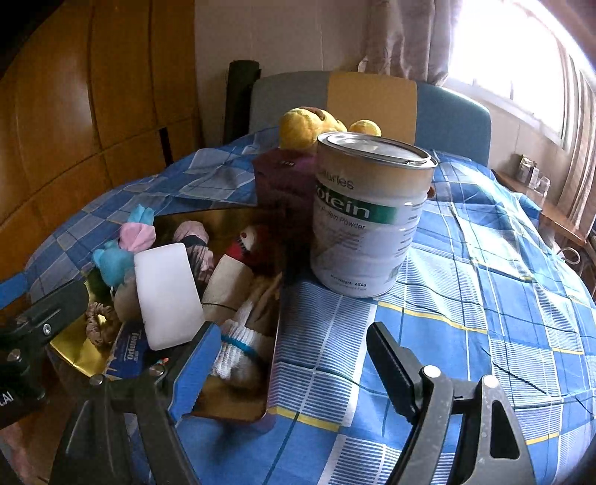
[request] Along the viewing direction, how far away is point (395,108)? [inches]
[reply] ~27.9 in.
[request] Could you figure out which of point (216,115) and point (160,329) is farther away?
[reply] Point (216,115).
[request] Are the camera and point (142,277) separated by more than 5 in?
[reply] Yes.
